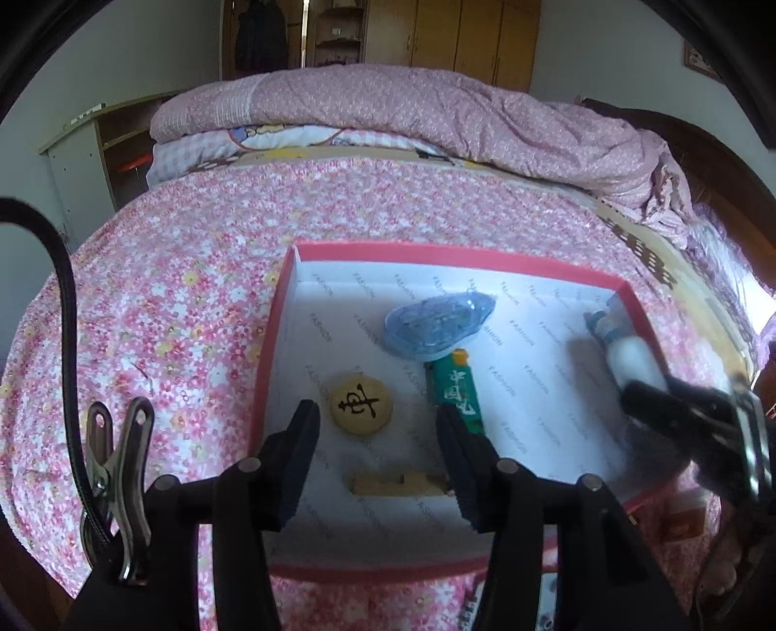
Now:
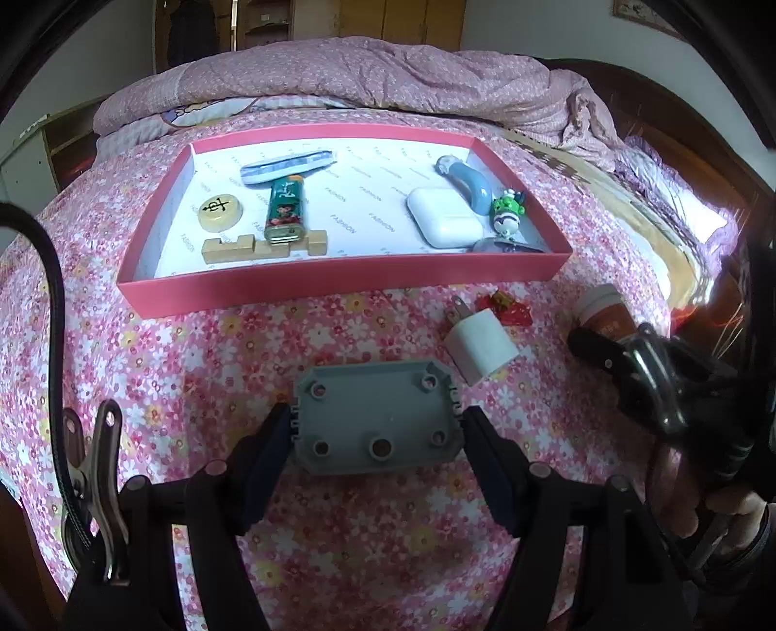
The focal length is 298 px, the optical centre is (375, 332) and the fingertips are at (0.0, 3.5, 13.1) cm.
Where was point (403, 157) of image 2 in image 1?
[555, 299]
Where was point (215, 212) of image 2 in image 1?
[360, 418]
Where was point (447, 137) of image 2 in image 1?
[598, 277]
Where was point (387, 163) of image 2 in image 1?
[543, 313]
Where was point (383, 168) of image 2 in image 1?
[542, 325]
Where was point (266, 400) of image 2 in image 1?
out of view
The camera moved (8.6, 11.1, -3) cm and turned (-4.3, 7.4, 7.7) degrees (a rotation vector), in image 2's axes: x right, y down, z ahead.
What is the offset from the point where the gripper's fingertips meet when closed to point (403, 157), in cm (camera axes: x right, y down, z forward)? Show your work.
Same point in image 1: (555, 299)
Lens distortion: too large to triangulate
Estimated depth: about 25.4 cm
Right of the camera: about 2.7 cm
Down from the camera: about -17.1 cm
From the fingertips = (right, down, depth) - fingertips = (2.7, -17.1, 25.4) - (0.0, 3.5, 13.1) = (2.7, -20.6, 12.3) cm
Between the fingers? no
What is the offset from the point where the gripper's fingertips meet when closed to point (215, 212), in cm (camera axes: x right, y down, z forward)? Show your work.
Same point in image 1: (360, 418)
Lens distortion: too large to triangulate
Estimated depth: about 16.4 cm
Right of the camera: about -10.5 cm
Down from the camera: about -7.8 cm
From the fingertips = (right, down, depth) - fingertips = (-10.5, -7.8, 16.4) - (0.0, 3.5, 13.1) = (-10.5, -11.3, 3.3) cm
Between the fingers? no
